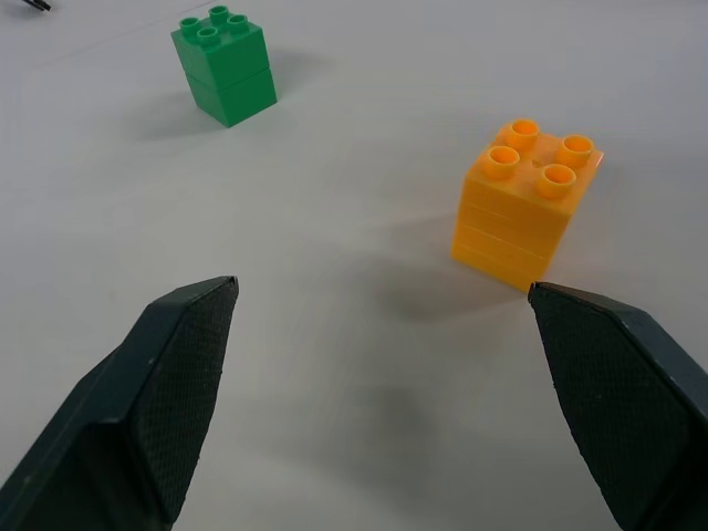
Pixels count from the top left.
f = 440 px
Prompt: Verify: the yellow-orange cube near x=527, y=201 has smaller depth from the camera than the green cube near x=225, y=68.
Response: Yes.

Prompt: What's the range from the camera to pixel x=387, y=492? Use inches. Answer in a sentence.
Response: Pixel x=387, y=492 is at a depth of 4.6 in.

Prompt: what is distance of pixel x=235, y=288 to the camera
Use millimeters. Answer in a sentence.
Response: Seen from the camera, pixel x=235, y=288 lies at a depth of 105 mm.

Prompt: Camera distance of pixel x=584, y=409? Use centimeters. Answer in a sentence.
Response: The depth of pixel x=584, y=409 is 7.9 cm.

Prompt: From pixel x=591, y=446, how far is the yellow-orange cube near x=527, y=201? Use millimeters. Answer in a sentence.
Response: The distance separating pixel x=591, y=446 and the yellow-orange cube near x=527, y=201 is roughly 78 mm.

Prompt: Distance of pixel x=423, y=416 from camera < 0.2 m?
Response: Yes.

